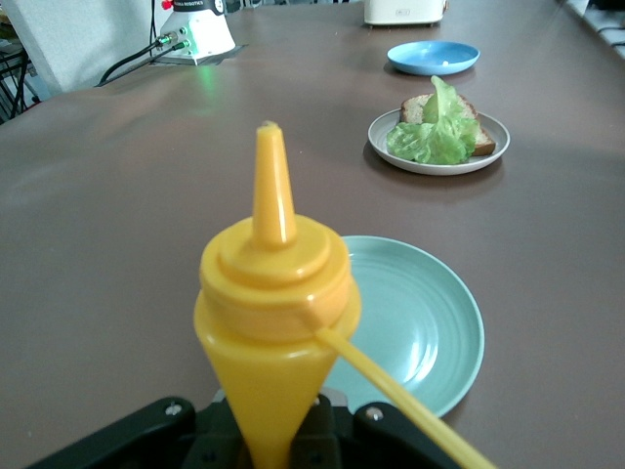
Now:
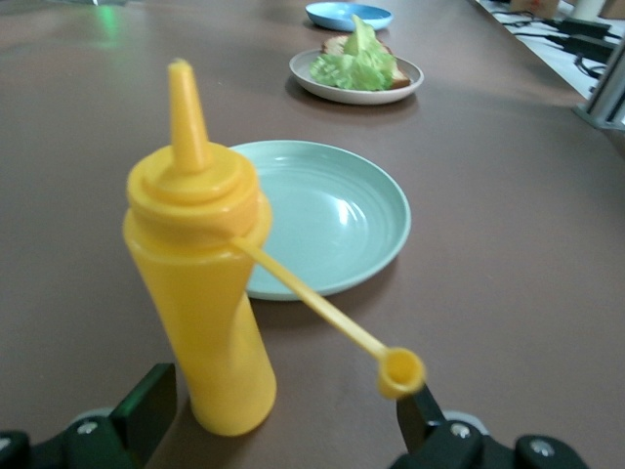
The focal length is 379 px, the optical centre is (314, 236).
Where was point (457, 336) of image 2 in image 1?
out of view
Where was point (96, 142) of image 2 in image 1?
[192, 226]
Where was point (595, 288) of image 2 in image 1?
out of view
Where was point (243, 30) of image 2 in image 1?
[326, 83]
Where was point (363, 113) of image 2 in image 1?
[442, 185]
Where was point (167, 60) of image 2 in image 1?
[256, 124]
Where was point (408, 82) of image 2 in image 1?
[493, 147]
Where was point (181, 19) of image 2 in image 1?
[269, 74]
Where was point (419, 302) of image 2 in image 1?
[489, 439]
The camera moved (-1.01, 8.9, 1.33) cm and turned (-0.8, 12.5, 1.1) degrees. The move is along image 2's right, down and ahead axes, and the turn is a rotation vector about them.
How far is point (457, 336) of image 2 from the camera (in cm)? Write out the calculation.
Match in image 1: out of view, so can't triangulate
Estimated depth ≈ 25.1 cm
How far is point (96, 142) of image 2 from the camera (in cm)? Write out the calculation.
Match in image 1: (192, 226)
Lens distortion: small
With the camera's turn undone = (192, 226) rotated by (0.8, -12.5, -1.1) degrees = (92, 223)
Shift in y = 223 - 142 = 81 px
Pixels from centre = 223 - 236 = -13 px
Depth = (focal length * move down - pixels from centre * move ahead) / shift = (379 * 8.9 - (-13) * 1.33) / 81 = (3373.1 - (-17.29)) / 81 = 3390.39 / 81 = 41.9 cm
